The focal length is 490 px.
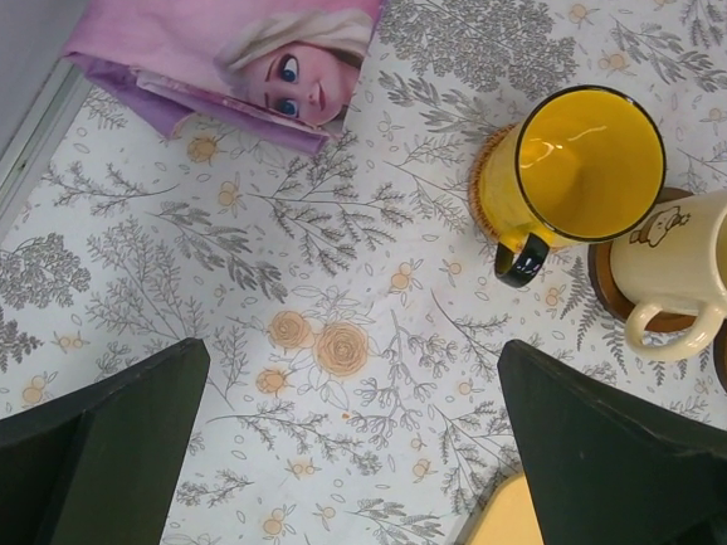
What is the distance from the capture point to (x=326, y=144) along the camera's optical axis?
356 millimetres

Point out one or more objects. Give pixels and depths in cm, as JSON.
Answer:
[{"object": "pink-purple printed packet", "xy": [235, 44], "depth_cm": 32.4}]

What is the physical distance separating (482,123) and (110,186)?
0.272 metres

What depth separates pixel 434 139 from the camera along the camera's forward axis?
14.26 inches

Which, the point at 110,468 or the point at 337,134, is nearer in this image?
the point at 110,468

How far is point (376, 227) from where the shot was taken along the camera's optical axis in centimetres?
35.8

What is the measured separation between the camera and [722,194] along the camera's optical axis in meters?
0.282

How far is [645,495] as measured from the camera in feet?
0.246

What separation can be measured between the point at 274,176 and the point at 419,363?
0.171 metres

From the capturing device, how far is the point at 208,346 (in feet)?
1.135

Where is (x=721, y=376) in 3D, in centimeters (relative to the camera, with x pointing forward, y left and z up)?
(37.2, -27.8, -8.1)

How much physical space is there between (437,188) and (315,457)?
0.216 m

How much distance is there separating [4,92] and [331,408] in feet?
1.018

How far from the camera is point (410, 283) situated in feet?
1.177

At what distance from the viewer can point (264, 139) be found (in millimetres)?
342

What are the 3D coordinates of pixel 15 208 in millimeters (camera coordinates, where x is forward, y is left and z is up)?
(339, 242, 45)

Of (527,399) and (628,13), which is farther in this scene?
(628,13)

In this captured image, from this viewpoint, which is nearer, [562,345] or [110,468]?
[110,468]
